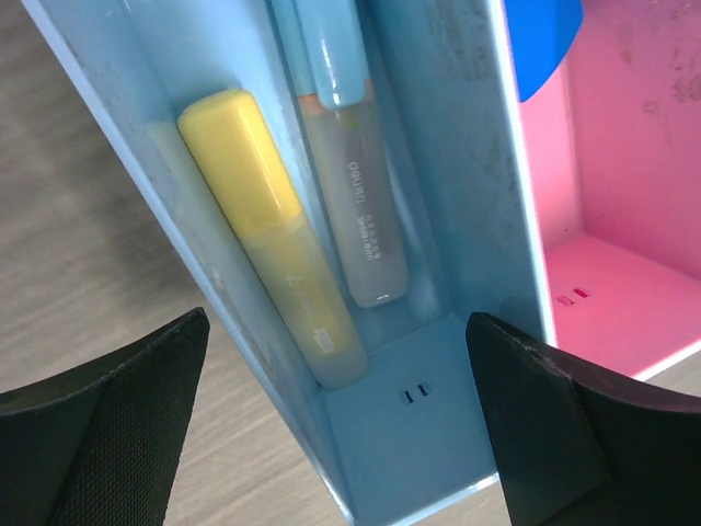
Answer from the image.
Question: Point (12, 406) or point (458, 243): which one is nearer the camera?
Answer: In the comparison between point (12, 406) and point (458, 243), the closer to the camera is point (12, 406).

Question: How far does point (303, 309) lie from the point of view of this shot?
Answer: The distance between the lens and point (303, 309) is 15.3 cm.

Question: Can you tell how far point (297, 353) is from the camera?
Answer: From the lens, point (297, 353) is about 16.0 cm away.

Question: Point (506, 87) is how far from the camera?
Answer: In this image, the depth of point (506, 87) is roughly 9.0 cm.

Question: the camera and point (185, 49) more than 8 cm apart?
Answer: yes

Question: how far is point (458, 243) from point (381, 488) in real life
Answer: Point (458, 243) lies at a distance from point (381, 488) of about 8.6 cm.

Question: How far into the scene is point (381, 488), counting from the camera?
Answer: Point (381, 488) has a depth from the camera of 14.1 cm.

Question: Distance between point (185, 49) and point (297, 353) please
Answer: Point (185, 49) and point (297, 353) sit about 10.7 cm from each other.

